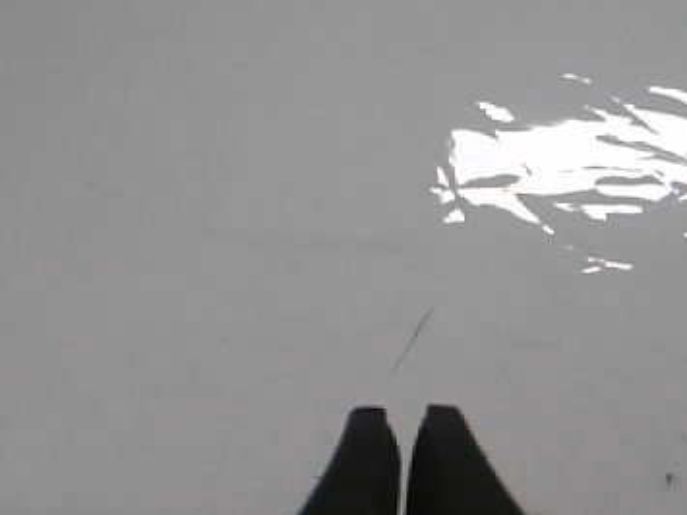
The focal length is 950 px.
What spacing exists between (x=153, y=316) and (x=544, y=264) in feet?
0.314

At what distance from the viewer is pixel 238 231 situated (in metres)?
0.240

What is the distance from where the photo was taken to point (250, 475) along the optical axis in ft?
0.721

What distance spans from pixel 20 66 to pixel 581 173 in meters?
0.151

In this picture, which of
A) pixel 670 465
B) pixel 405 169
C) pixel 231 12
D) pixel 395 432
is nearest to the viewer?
pixel 395 432

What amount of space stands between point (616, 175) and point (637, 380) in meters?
0.053

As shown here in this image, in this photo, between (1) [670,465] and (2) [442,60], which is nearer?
(1) [670,465]

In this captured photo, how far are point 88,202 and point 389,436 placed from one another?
16.0 cm

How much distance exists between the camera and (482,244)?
236 mm

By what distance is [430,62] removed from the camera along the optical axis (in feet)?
0.840

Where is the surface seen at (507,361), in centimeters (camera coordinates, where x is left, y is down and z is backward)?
(-3.9, 2.4, -22.5)

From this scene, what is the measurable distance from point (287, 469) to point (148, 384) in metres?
0.038

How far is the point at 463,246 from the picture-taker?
236 mm

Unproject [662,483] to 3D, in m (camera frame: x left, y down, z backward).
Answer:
(-0.071, 0.050, -0.213)

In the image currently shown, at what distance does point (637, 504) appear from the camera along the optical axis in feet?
0.696

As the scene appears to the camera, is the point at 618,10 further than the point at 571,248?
Yes

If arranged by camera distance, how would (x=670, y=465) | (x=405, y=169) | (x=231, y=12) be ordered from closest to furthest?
(x=670, y=465), (x=405, y=169), (x=231, y=12)

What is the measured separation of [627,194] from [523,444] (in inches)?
2.73

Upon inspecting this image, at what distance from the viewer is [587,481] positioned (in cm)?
21.5

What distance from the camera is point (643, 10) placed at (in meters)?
0.259

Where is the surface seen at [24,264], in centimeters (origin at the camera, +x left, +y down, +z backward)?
(7.7, 0.1, -23.9)

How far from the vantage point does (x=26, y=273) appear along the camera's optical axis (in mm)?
238
